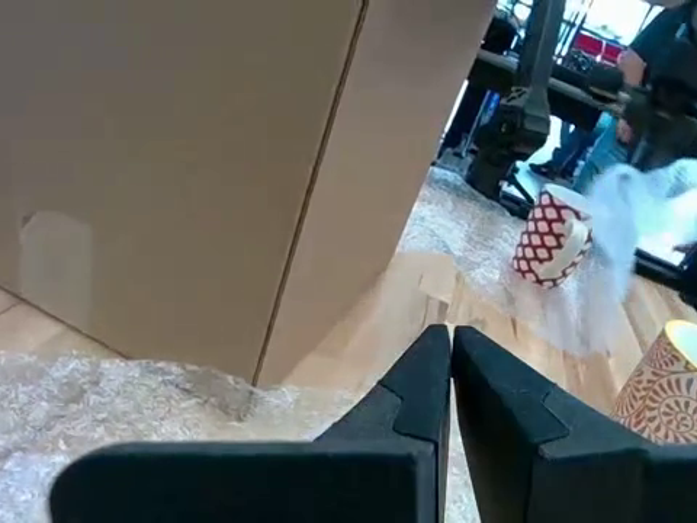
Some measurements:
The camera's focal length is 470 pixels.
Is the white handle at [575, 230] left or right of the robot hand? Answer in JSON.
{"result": "right"}

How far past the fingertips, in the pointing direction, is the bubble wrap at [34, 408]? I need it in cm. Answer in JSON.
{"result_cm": 8.6}

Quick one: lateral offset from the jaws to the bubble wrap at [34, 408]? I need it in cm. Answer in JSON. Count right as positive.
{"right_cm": -18.8}

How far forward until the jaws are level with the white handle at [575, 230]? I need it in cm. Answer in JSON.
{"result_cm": 36.7}

